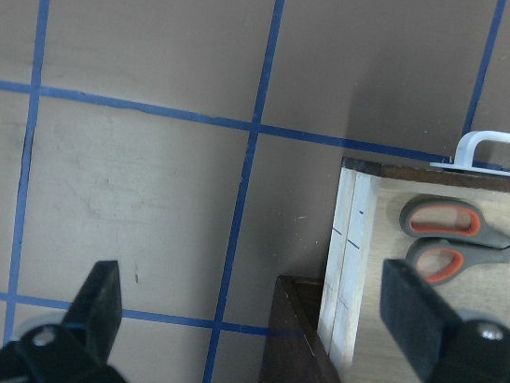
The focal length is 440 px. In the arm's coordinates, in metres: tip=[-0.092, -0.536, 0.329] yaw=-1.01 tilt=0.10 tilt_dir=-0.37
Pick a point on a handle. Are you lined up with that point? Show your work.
Handle: at (438, 261)
Where the gripper would land: (213, 149)
Gap right in the picture ≈ 0.193 m
Gap up in the picture ≈ -0.088 m
Picture right, in the arm's axes = (cos(yaw), sin(yaw)) = (cos(-1.01), sin(-1.01)) = (0.532, -0.847)
Picture up, in the arm's axes = (-sin(yaw), cos(yaw)) = (0.847, 0.532)
Move = gap right × picture right + gap up × picture up = 0.193 × (0.532, -0.847) + (-0.088) × (0.847, 0.532) = (0.028, -0.210) m
Target = tip + move = (-0.092, -0.536) + (0.028, -0.210) = (-0.064, -0.746) m
Distance to move = √(0.028² + (-0.210)²) = 0.212 m
Lined up (within 0.02 m)? 0.212 ≥ 0.02, so no
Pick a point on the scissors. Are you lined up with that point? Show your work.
Scissors: at (457, 240)
Where the gripper would land: (213, 149)
Gap right in the picture ≈ 0.208 m
Gap up in the picture ≈ -0.070 m
Picture right, in the arm's axes = (cos(yaw), sin(yaw)) = (cos(-1.01), sin(-1.01)) = (0.532, -0.847)
Picture up, in the arm's axes = (-sin(yaw), cos(yaw)) = (0.847, 0.532)
Move = gap right × picture right + gap up × picture up = 0.208 × (0.532, -0.847) + (-0.070) × (0.847, 0.532) = (0.051, -0.213) m
Target = tip + move = (-0.092, -0.536) + (0.051, -0.213) = (-0.041, -0.749) m
Distance to move = √(0.051² + (-0.213)²) = 0.219 m
Lined up (within 0.02 m)? 0.219 ≥ 0.02, so no
